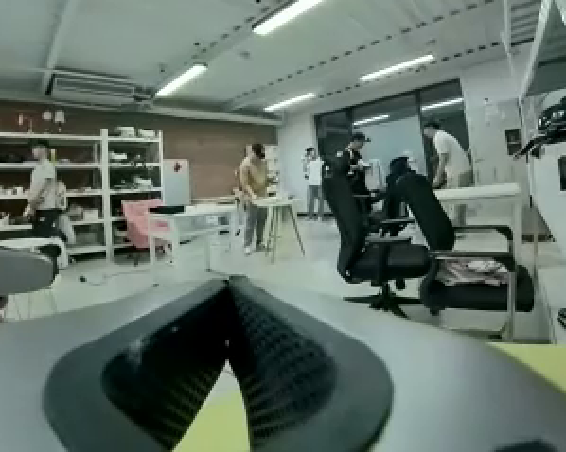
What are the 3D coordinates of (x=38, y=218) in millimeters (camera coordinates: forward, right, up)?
(2599, -2723, -83)

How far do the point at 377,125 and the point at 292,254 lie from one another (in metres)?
2.94

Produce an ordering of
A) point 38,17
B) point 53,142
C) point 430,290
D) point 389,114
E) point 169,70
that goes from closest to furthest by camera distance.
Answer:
point 430,290, point 38,17, point 53,142, point 169,70, point 389,114

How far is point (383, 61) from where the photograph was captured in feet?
13.03

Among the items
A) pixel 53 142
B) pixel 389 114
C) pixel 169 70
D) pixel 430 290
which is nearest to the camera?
pixel 430 290

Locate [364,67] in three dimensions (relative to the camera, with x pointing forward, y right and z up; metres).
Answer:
(4.178, 1.424, 2.496)

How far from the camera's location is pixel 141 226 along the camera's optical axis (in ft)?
11.85

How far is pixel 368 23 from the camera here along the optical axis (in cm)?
306.6

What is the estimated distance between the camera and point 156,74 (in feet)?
12.46

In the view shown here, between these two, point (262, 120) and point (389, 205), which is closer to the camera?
point (389, 205)

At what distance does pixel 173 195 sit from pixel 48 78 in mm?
2699

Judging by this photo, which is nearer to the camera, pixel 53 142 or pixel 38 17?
pixel 38 17

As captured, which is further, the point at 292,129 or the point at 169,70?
the point at 292,129

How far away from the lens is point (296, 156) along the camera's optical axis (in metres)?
5.45

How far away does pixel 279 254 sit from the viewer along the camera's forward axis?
4048 millimetres

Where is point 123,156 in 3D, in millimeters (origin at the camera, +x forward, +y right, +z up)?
(3941, -2476, 1000)

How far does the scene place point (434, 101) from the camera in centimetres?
462.8

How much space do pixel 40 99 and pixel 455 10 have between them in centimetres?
593.5

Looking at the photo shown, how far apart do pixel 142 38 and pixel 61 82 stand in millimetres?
1472

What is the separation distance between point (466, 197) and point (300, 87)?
3678 mm

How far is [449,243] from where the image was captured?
147.3 centimetres

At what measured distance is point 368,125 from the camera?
514.4 centimetres

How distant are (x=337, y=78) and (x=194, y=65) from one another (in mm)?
2731
